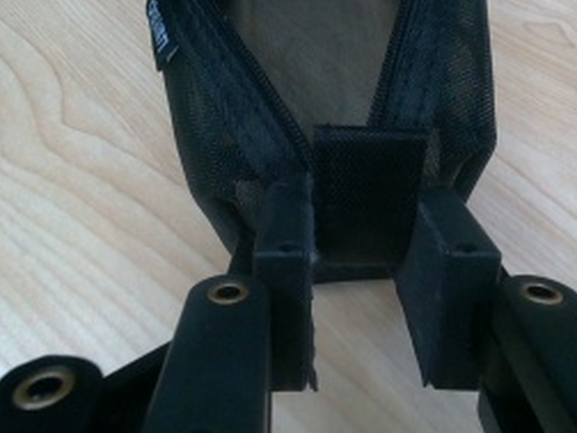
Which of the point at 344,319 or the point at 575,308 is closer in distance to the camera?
the point at 575,308

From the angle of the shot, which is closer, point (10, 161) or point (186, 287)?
point (186, 287)

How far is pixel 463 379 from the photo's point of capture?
0.082 metres

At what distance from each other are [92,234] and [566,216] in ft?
0.514

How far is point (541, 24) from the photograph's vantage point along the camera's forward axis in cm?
19.9

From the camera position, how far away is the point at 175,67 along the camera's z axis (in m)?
0.109

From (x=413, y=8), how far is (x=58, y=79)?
166mm

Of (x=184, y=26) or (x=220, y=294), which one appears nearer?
(x=220, y=294)

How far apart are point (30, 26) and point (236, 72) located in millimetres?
179

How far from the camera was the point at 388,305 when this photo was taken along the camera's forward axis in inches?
5.87

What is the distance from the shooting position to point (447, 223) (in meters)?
0.083

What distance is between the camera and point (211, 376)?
5.7 cm

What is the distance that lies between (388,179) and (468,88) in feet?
0.134

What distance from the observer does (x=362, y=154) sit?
83mm

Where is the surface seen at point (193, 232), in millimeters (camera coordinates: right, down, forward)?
(-32, 5, 168)

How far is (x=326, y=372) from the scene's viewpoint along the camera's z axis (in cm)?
14.2

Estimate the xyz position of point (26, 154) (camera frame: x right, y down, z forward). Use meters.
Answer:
(-0.100, -0.024, 0.191)

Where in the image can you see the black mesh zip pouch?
(326, 58)
